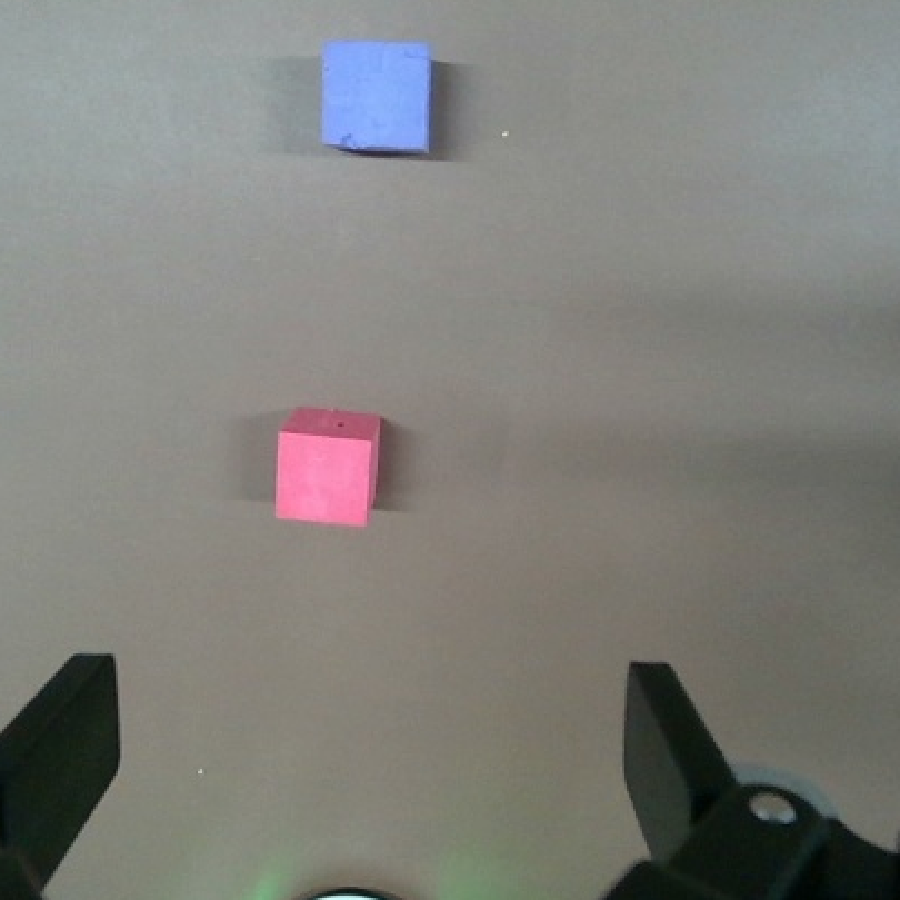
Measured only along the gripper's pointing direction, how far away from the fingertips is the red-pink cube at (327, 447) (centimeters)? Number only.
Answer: 38.7
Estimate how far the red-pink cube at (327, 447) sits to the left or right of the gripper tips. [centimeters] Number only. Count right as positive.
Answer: -5.4
